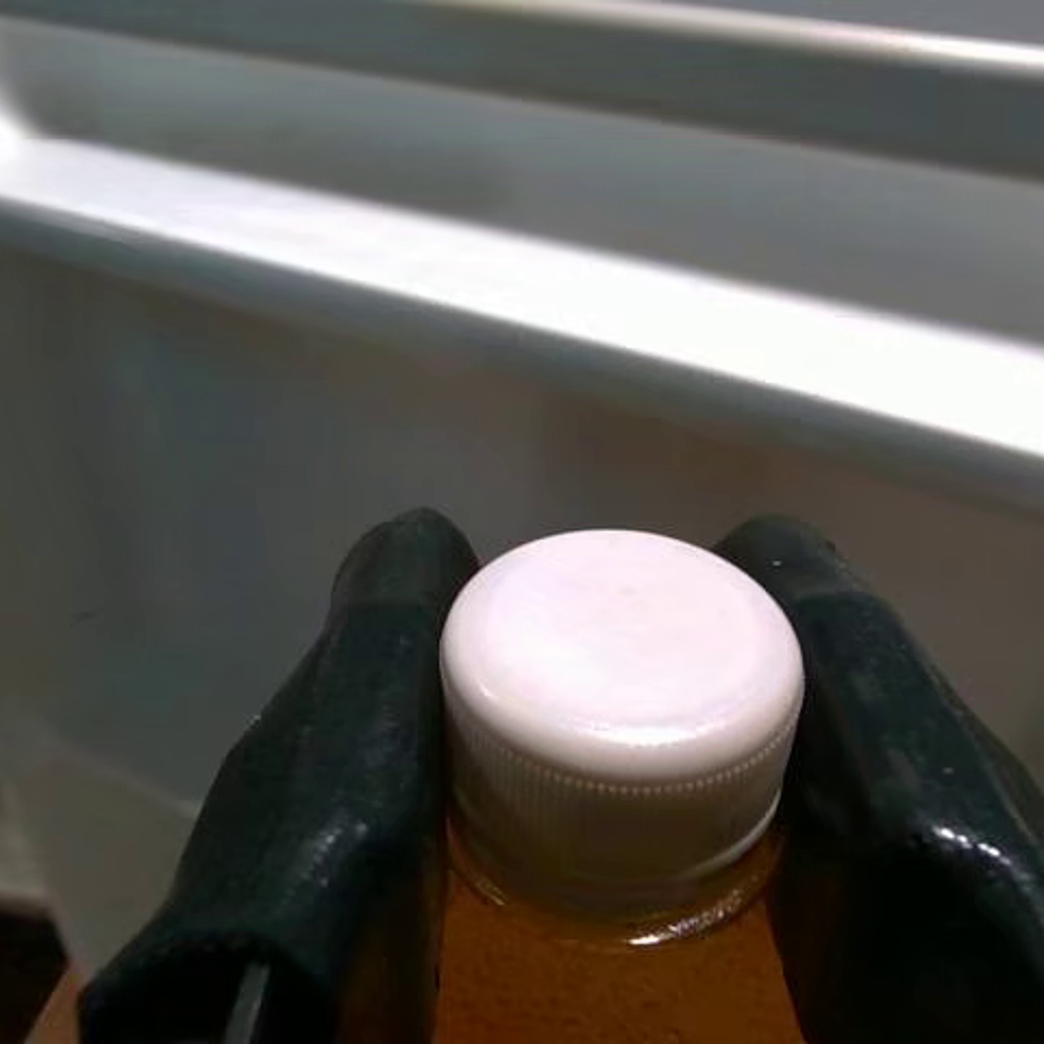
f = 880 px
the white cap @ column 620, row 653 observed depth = 6.6 cm
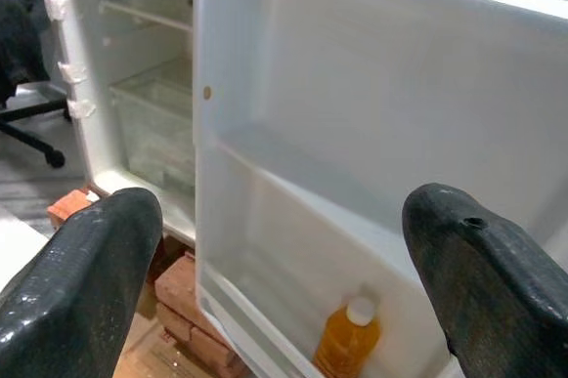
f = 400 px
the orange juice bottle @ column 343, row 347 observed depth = 47.6 cm
